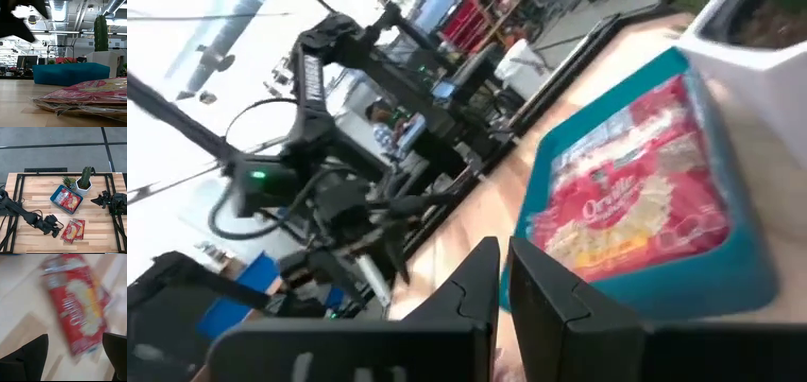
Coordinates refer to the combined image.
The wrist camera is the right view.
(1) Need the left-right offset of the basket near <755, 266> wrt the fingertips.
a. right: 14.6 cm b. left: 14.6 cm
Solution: a. right: 14.6 cm
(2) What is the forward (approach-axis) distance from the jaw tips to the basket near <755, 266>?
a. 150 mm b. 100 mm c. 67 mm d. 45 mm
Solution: c. 67 mm
